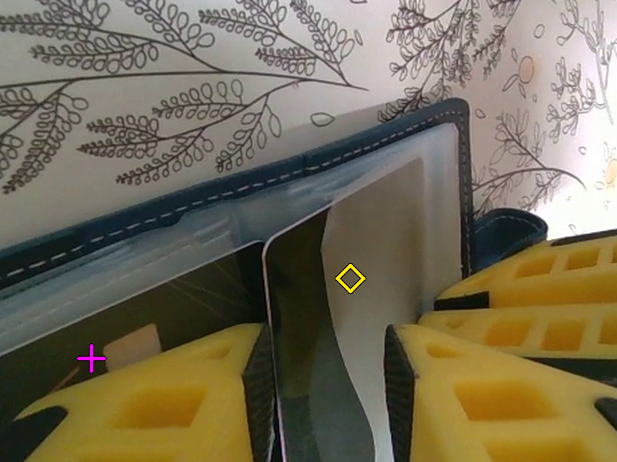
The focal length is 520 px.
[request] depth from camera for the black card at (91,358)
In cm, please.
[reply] roughly 7.8 cm
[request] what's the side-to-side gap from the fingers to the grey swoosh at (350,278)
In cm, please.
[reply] right by 0.5 cm
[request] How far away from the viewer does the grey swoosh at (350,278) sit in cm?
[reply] roughly 11.7 cm
